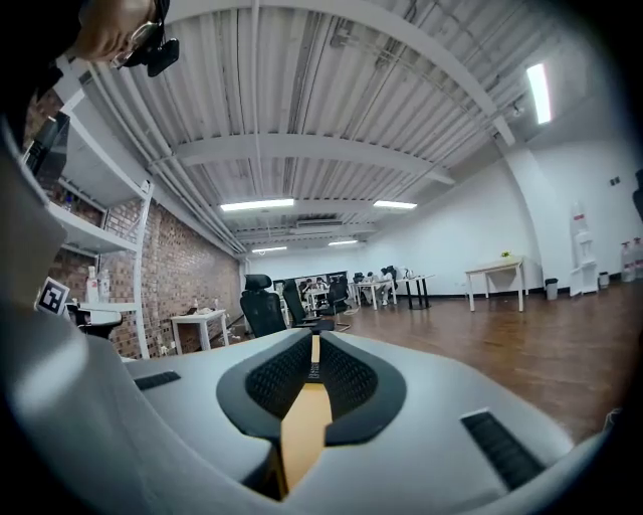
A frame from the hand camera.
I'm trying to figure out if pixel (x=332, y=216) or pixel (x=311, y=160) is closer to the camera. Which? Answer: Pixel (x=311, y=160).
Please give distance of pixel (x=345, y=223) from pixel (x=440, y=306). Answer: 3.46 m.
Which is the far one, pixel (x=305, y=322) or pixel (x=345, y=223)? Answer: Pixel (x=345, y=223).
